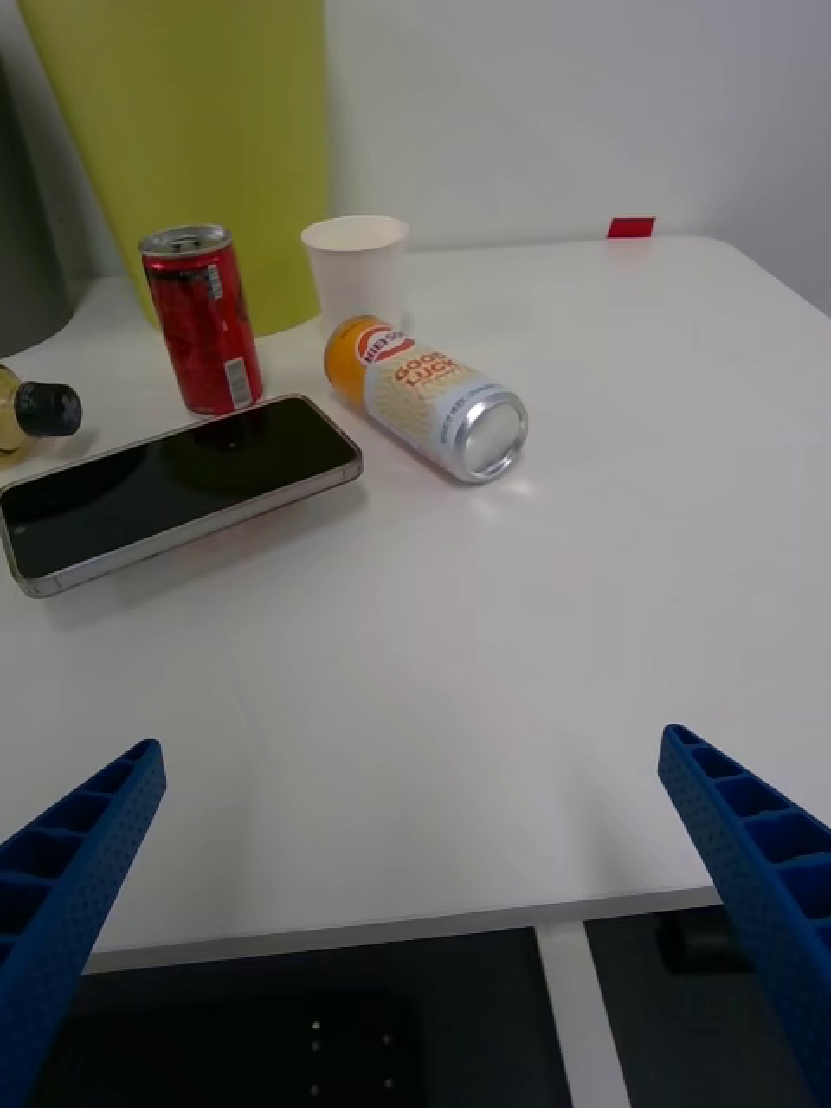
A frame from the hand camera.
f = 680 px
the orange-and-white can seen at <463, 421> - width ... 5.1 cm
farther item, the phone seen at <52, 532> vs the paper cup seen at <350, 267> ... The paper cup
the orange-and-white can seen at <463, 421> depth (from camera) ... 33.9 cm
